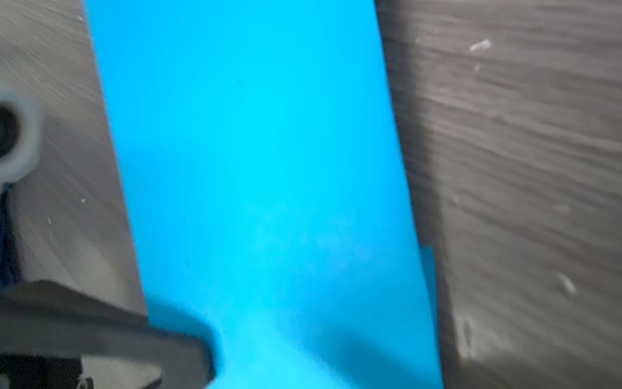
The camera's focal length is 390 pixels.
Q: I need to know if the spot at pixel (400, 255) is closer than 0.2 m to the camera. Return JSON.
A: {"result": true}
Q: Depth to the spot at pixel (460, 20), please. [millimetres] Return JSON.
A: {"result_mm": 92}
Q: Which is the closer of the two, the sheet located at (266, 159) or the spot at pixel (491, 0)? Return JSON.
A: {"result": "spot at pixel (491, 0)"}
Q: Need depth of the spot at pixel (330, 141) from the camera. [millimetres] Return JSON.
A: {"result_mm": 111}
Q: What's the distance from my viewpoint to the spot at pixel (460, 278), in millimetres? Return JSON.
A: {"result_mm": 96}
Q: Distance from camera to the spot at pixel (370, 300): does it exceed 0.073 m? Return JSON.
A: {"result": true}
